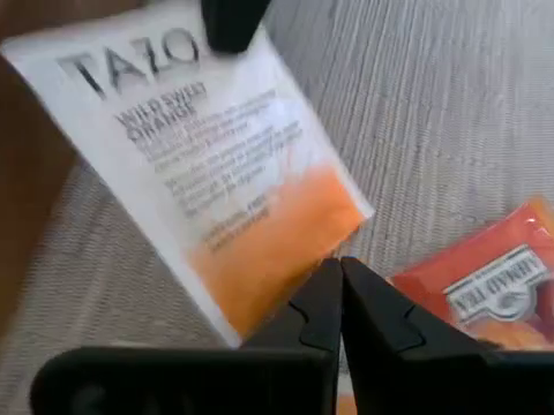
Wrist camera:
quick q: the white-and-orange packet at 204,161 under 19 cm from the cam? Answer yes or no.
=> yes
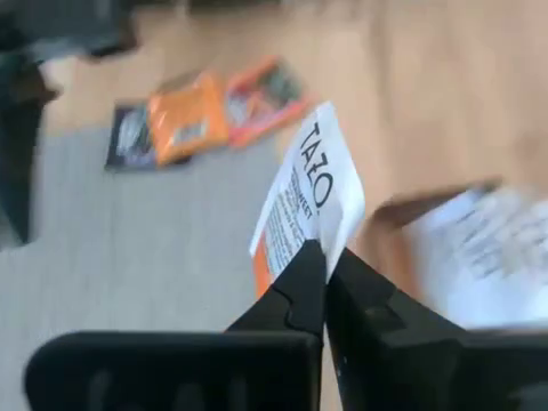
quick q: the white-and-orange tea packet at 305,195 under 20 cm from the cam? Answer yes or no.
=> yes
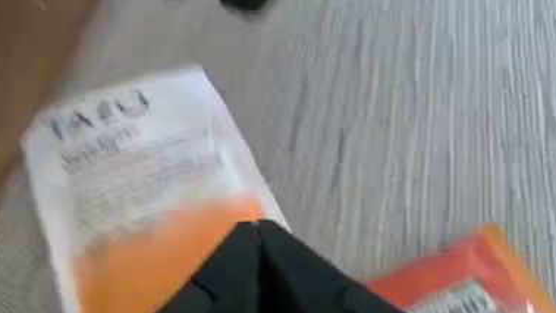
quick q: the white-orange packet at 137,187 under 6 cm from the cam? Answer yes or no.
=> no
